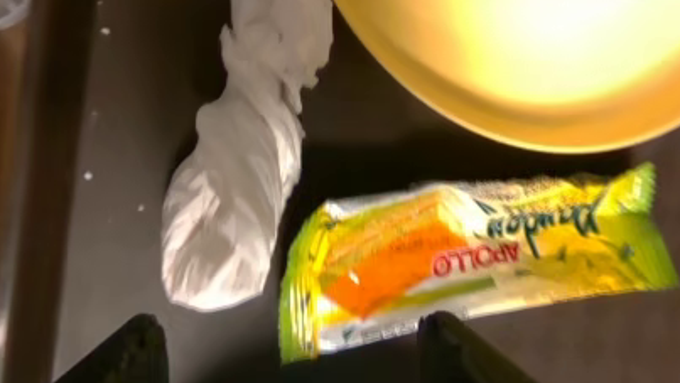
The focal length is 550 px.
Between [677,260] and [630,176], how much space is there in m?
0.044

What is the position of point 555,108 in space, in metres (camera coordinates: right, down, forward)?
(0.074, -0.029, 0.194)

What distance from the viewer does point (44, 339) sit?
16.2 cm

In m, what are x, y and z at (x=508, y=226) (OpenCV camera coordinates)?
(0.057, 0.012, 0.195)

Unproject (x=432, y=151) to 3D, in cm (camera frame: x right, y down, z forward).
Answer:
(3.1, -1.4, 18.9)

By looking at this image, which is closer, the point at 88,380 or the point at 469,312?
the point at 88,380

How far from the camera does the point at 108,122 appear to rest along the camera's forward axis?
0.159m

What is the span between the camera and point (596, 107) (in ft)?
0.645

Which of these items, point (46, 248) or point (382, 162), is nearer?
point (46, 248)

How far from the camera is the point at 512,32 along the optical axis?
0.623ft

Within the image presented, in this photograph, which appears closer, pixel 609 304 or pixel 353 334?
pixel 353 334

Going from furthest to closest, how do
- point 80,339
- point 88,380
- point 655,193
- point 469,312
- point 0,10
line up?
point 655,193
point 469,312
point 80,339
point 0,10
point 88,380

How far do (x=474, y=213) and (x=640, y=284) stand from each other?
0.067 meters

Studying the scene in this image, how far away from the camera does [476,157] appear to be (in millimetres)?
194

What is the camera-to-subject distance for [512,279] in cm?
19.3

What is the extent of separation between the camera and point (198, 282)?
14.7 centimetres

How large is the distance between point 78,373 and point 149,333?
0.019 metres

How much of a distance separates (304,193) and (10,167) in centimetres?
8.8

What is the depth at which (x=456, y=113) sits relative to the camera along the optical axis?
6.84 inches

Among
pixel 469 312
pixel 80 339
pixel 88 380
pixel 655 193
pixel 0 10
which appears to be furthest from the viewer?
pixel 655 193

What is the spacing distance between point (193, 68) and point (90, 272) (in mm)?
70

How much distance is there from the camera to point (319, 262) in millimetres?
173

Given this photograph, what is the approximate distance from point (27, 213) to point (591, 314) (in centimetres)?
19.9
